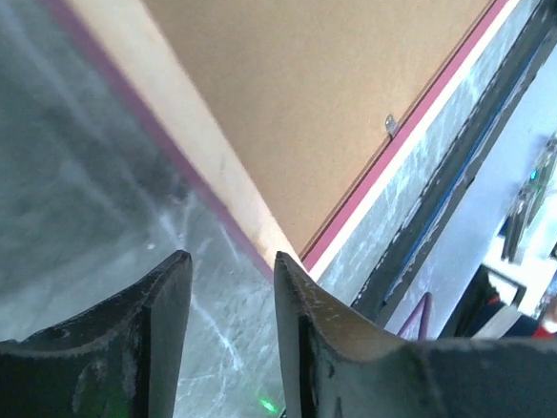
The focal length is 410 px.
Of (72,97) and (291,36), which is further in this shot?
(291,36)

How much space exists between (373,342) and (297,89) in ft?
0.413

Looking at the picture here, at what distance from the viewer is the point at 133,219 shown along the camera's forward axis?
146 mm

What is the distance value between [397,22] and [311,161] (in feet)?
0.280

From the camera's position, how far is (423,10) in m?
0.231

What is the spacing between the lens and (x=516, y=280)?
1809 millimetres

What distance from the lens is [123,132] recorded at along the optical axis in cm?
12.9

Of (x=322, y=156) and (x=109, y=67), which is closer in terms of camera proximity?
(x=109, y=67)

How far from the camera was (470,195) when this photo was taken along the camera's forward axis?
0.519 metres

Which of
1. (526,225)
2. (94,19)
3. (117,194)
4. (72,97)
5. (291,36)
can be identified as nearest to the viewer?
(94,19)

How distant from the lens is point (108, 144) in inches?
4.98

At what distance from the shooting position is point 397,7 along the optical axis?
0.209 metres

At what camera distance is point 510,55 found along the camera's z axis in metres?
0.417

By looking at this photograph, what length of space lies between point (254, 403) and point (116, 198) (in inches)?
8.56

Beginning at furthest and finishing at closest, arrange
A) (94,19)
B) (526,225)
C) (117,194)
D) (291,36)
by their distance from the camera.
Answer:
(526,225)
(291,36)
(117,194)
(94,19)

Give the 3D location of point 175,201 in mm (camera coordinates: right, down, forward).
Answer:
(-41, -3, 158)

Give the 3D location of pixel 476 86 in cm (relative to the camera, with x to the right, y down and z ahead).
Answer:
(17.5, -10.9, 37.8)

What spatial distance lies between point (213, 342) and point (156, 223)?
0.094m

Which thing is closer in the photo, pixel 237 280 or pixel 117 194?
pixel 117 194

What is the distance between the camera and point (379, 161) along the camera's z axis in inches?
10.05

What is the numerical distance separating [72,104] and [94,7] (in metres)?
0.033

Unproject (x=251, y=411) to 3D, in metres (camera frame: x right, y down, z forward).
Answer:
(-0.020, 0.148, 0.298)
